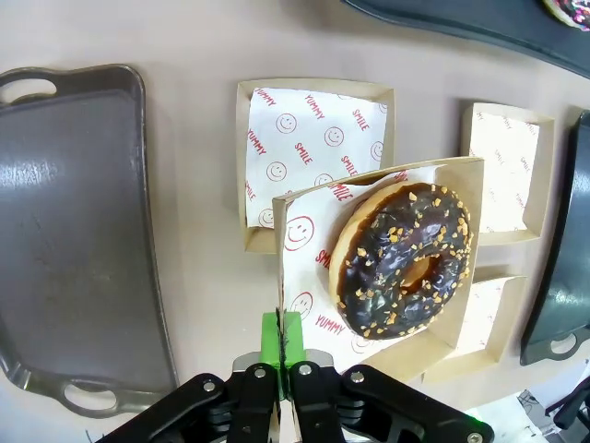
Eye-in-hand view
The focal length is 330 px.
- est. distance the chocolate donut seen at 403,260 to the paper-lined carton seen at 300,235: 5.2 centimeters
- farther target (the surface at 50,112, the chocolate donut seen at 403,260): the surface at 50,112
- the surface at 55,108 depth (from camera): 25.2 centimeters
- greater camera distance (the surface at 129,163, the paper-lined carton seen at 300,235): the surface at 129,163
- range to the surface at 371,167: 30.2 centimeters
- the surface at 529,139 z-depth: 31.1 centimeters
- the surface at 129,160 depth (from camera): 27.8 centimeters
